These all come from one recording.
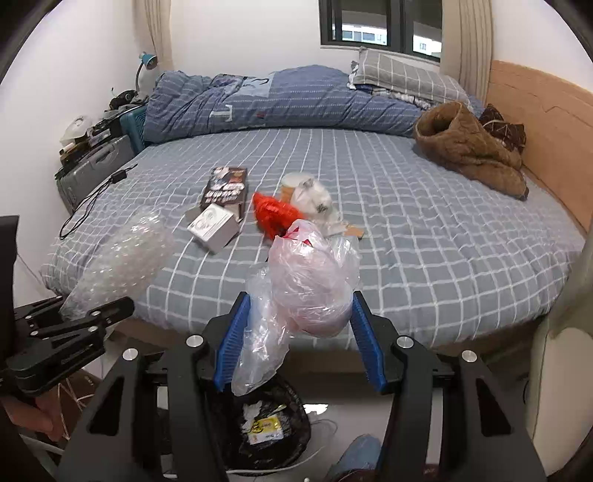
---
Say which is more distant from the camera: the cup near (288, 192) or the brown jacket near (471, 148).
brown jacket

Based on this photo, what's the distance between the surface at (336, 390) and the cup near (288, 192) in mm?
622

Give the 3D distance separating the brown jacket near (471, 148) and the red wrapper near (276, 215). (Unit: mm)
686

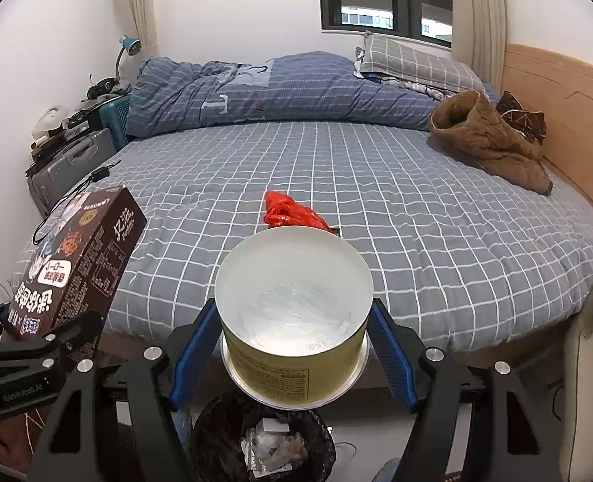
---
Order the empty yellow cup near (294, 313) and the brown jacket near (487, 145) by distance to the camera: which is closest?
empty yellow cup

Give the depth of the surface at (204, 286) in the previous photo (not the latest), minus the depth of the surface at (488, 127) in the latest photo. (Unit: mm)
-224

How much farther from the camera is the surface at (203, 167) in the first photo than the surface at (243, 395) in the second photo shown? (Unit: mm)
236

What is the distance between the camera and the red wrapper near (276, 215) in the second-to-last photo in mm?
363

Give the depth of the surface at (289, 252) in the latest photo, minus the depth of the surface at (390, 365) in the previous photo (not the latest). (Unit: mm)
43

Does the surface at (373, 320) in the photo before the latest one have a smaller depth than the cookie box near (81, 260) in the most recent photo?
yes

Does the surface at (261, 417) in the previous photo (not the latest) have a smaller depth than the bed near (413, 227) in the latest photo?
no

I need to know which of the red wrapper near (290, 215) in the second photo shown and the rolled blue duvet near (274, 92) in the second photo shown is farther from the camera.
rolled blue duvet

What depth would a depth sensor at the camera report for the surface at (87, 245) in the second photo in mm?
128

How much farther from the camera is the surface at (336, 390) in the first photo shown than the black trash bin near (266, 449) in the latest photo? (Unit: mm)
129

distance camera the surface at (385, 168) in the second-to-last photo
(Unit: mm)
635

